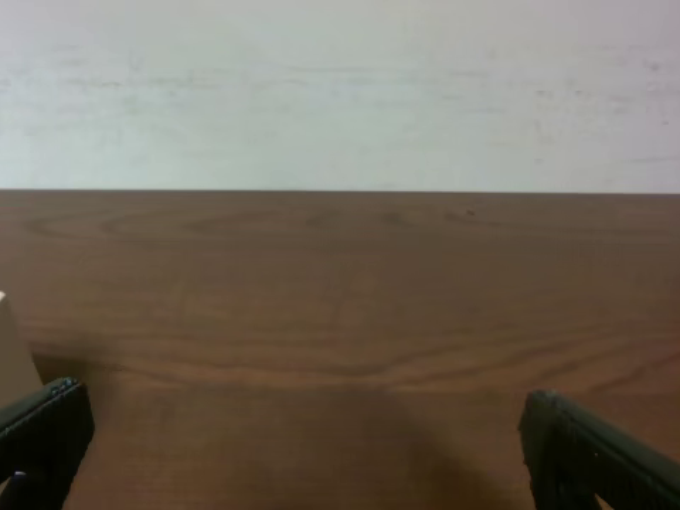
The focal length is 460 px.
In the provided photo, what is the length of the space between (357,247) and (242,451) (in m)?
0.26

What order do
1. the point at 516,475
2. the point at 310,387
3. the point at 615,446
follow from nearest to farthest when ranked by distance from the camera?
the point at 615,446, the point at 516,475, the point at 310,387

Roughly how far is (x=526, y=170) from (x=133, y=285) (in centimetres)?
49.3

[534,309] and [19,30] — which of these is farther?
[19,30]

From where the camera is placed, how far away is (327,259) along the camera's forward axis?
1.529 feet

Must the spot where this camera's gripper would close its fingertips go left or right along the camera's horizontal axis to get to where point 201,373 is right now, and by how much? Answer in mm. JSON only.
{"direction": "left", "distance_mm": 92}

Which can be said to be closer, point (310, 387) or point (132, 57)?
point (310, 387)

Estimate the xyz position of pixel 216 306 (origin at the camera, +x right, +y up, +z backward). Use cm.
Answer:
(-10.8, -4.5, -39.3)

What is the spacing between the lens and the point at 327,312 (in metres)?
0.39

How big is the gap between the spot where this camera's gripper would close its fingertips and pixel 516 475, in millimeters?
229

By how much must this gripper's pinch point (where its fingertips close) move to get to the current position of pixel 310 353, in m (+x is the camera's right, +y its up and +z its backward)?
(-0.015, -0.041, -0.256)

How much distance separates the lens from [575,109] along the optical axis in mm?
574

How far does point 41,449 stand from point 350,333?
11.95 inches

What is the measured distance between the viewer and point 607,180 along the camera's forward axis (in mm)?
627

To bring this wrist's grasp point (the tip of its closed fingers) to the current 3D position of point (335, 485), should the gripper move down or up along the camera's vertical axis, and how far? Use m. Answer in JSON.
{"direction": "down", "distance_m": 0.096}

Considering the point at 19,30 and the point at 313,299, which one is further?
the point at 19,30

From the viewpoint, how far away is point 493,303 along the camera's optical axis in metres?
0.41

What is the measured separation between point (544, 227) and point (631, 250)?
3.39 inches

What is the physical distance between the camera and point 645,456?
0.07 meters

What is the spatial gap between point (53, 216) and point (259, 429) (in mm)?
407

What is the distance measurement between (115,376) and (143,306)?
0.271 ft

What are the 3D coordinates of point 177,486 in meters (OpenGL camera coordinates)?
(-0.092, -0.131, -0.252)

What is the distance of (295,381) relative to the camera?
12.77 inches

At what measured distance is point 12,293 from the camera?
39.1 centimetres

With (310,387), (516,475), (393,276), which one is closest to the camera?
(516,475)

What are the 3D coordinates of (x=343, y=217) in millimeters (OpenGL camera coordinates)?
(3, 44, -548)

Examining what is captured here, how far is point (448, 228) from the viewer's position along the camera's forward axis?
1.754 feet
